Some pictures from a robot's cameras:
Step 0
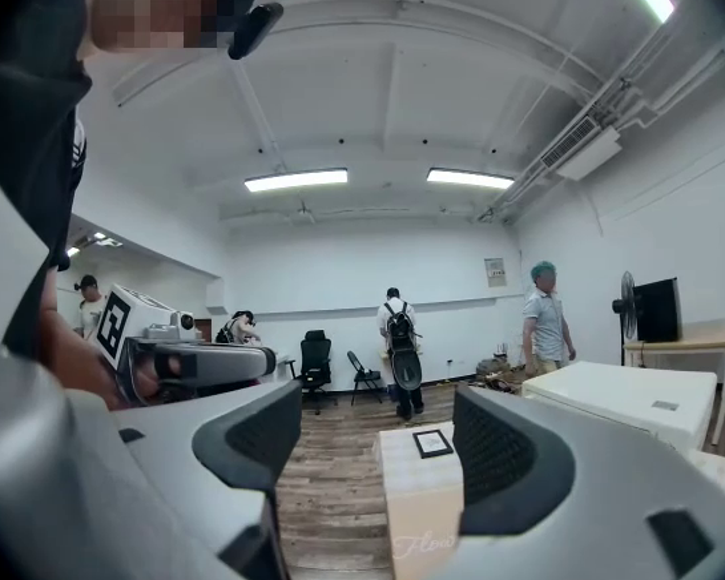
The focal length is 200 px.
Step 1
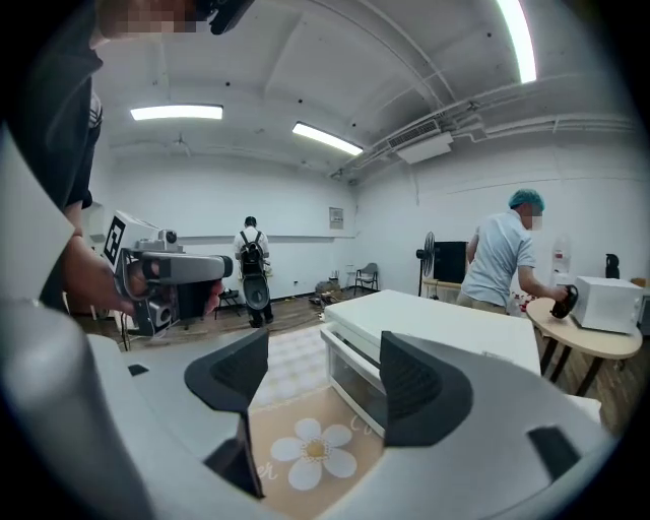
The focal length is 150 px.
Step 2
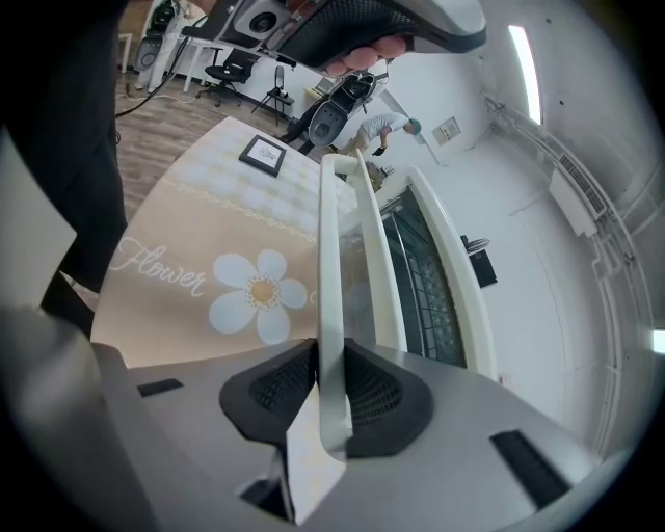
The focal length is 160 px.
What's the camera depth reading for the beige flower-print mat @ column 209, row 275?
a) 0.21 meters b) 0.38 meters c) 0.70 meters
a
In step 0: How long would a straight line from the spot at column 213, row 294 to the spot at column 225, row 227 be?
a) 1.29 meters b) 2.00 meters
a
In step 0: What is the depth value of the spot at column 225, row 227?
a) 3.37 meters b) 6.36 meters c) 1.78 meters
a
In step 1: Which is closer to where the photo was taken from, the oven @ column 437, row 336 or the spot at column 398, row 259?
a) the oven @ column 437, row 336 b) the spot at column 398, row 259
a
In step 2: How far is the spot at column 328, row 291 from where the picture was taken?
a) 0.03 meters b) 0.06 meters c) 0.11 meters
c
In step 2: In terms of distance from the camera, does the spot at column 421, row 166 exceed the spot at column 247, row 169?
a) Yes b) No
a
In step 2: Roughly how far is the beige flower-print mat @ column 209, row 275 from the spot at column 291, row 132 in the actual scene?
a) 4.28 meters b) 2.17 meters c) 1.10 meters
b
